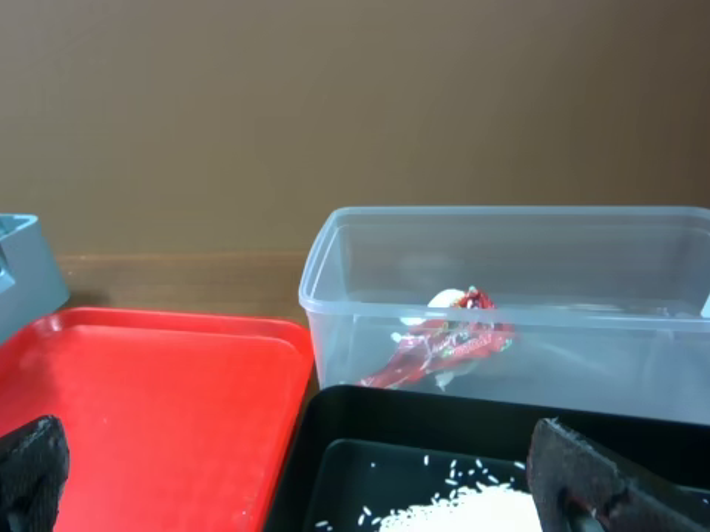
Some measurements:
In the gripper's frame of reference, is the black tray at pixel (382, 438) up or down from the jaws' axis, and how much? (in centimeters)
Down: 17.3 cm
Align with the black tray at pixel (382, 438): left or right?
Right
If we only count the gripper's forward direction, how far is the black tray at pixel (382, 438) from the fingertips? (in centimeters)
17.8 cm
